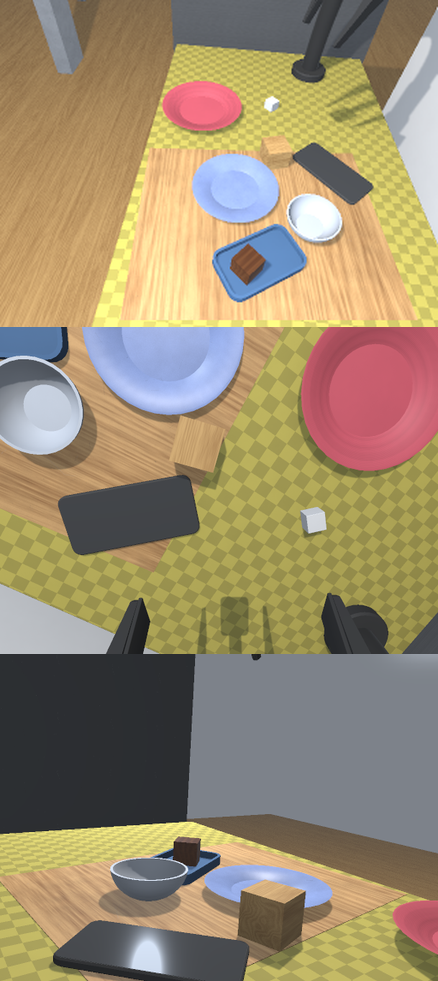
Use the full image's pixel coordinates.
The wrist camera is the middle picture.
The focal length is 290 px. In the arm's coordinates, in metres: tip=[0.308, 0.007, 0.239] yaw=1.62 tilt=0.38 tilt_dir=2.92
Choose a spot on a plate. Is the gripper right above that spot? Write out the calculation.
Plate: pixel (165, 364)
Where the gripper would land: (209, 479)
Offset right in the picture ≈ -0.041 m
Offset up in the picture ≈ 0.130 m
Picture right, in the arm's axes = (cos(yaw), sin(yaw)) = (cos(1.62), sin(1.62)) = (-0.049, 0.999)
Picture up, in the arm's axes = (-sin(yaw), cos(yaw)) = (-0.999, -0.049)
Move = offset right × picture right + offset up × picture up = -0.041 × (-0.049, 0.999) + 0.130 × (-0.999, -0.049) = (-0.128, -0.047) m
Goal = tip + move = (0.308, 0.007) + (-0.128, -0.047) = (0.180, -0.040) m
Length of the move = √((-0.128)² + (-0.047)²) = 0.136 m
Lined up (within 0.02 m)? 0.136 ≥ 0.02, so no
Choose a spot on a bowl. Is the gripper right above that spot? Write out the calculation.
Bowl: pixel (37, 406)
Where the gripper would land: (209, 479)
Offset right in the picture ≈ -0.179 m
Offset up in the picture ≈ 0.090 m
Picture right, in the arm's axes = (cos(yaw), sin(yaw)) = (cos(1.62), sin(1.62)) = (-0.049, 0.999)
Picture up, in the arm's axes = (-sin(yaw), cos(yaw)) = (-0.999, -0.049)
Move = offset right × picture right + offset up × picture up = -0.179 × (-0.049, 0.999) + 0.090 × (-0.999, -0.049) = (-0.081, -0.183) m
Goal = tip + move = (0.308, 0.007) + (-0.081, -0.183) = (0.227, -0.176) m
Length of the move = √((-0.081)² + (-0.183)²) = 0.200 m
Lined up (within 0.02 m)? 0.200 ≥ 0.02, so no
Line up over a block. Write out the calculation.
Block: pixel (196, 444)
Where the gripper would land: (209, 479)
Offset right in the picture ≈ -0.013 m
Offset up in the picture ≈ 0.047 m
Picture right, in the arm's axes = (cos(yaw), sin(yaw)) = (cos(1.62), sin(1.62)) = (-0.049, 0.999)
Picture up, in the arm's axes = (-sin(yaw), cos(yaw)) = (-0.999, -0.049)
Move = offset right × picture right + offset up × picture up = -0.013 × (-0.049, 0.999) + 0.047 × (-0.999, -0.049) = (-0.046, -0.015) m
Goal = tip + move = (0.308, 0.007) + (-0.046, -0.015) = (0.262, -0.008) m
Length of the move = √((-0.046)² + (-0.015)²) = 0.048 m
Lined up before moving (within 0.02 m)? 0.048 ≥ 0.02, so no
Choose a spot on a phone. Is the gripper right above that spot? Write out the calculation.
Phone: pixel (130, 514)
Where the gripper would land: (209, 479)
Offset right in the picture ≈ -0.097 m
Offset up in the picture ≈ -0.036 m
Picture right, in the arm's axes = (cos(yaw), sin(yaw)) = (cos(1.62), sin(1.62)) = (-0.049, 0.999)
Picture up, in the arm's axes = (-sin(yaw), cos(yaw)) = (-0.999, -0.049)
Move = offset right × picture right + offset up × picture up = -0.097 × (-0.049, 0.999) + (-0.036) × (-0.999, -0.049) = (0.041, -0.095) m
Goal = tip + move = (0.308, 0.007) + (0.041, -0.095) = (0.349, -0.088) m
Length of the move = √(0.041² + (-0.095)²) = 0.103 m
Lined up (within 0.02 m)? 0.103 ≥ 0.02, so no
